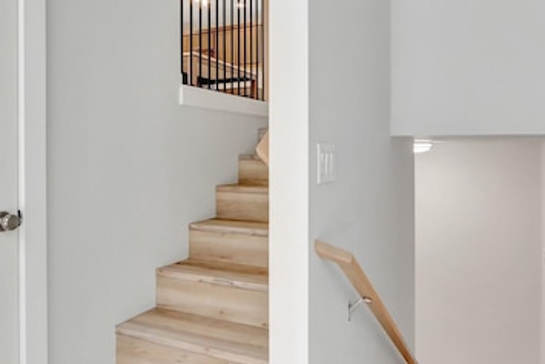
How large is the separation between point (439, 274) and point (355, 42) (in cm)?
413

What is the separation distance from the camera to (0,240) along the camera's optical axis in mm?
1544

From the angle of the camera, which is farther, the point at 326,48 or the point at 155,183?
the point at 155,183

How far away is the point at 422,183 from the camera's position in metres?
5.16

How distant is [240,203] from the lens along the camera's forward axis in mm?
2780

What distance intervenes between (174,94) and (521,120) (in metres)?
1.69

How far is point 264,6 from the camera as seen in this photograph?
14.2 feet

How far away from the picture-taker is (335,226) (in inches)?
56.7

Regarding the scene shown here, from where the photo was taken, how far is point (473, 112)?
2037mm

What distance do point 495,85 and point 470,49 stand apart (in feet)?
0.62

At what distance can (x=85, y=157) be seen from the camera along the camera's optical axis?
1896 millimetres

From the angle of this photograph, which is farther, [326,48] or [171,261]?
[171,261]

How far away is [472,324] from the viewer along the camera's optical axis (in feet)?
16.5

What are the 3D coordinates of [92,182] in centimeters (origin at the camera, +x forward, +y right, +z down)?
(194, -79, 0)

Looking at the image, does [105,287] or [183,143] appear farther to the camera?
[183,143]

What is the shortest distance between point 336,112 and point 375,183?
60 cm

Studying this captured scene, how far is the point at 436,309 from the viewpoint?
5.18 m

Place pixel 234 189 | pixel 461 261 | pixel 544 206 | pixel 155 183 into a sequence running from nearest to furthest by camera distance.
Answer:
1. pixel 155 183
2. pixel 234 189
3. pixel 544 206
4. pixel 461 261

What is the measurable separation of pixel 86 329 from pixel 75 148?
2.54 ft

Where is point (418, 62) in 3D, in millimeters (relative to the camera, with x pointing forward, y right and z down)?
(2128, 684, -570)

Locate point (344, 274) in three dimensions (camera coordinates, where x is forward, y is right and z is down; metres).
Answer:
(1.46, 0.23, 0.29)

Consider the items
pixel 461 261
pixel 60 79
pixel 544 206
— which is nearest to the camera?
pixel 60 79

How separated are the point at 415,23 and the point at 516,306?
3.81 m
